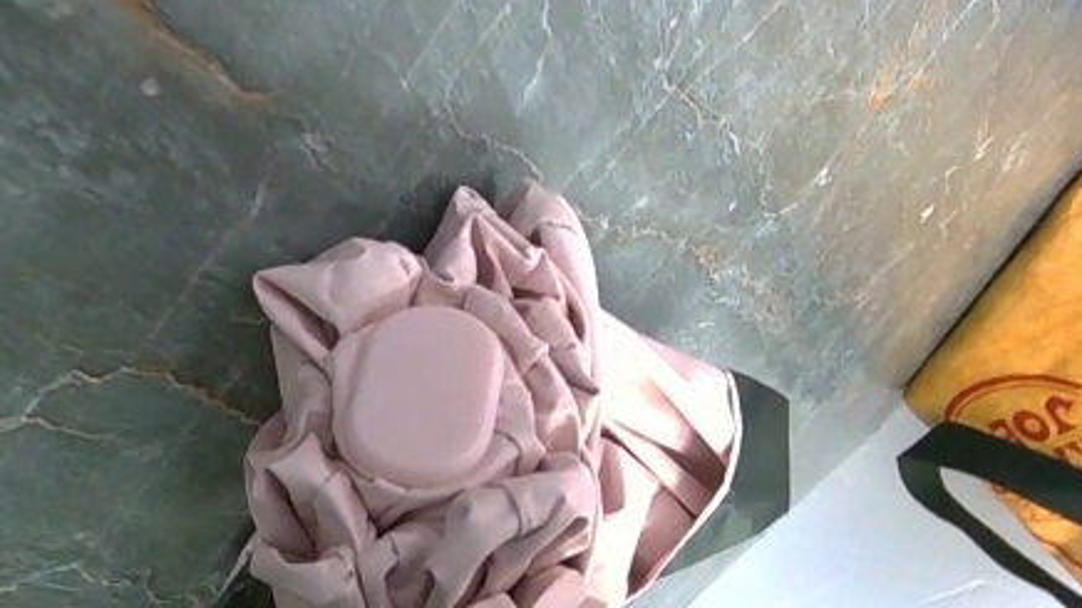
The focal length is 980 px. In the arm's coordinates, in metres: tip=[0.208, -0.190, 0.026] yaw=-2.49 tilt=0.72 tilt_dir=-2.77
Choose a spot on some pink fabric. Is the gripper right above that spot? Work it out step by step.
Pink fabric: pixel (415, 596)
Going straight down, the gripper lands at: (318, 471)
Gap right in the picture ≈ -0.011 m, ignoring height (the point only appears right of the landing spot because of the viewpoint)
Gap up in the picture ≈ 0.038 m, ignoring height (the point only appears below the landing spot because of the viewpoint)
Picture right, in the arm's axes = (cos(yaw), sin(yaw)) = (cos(-2.49), sin(-2.49)) = (-0.795, -0.606)
Picture up, in the arm's axes = (-sin(yaw), cos(yaw)) = (0.606, -0.795)
Move = gap right × picture right + gap up × picture up = -0.011 × (-0.795, -0.606) + 0.038 × (0.606, -0.795) = (0.032, -0.024) m
Target = tip + move = (0.208, -0.190) + (0.032, -0.024) = (0.240, -0.214) m
Length of the move = √(0.032² + (-0.024)²) = 0.040 m
Lined up (within 0.02 m)? 0.040 ≥ 0.02, so no
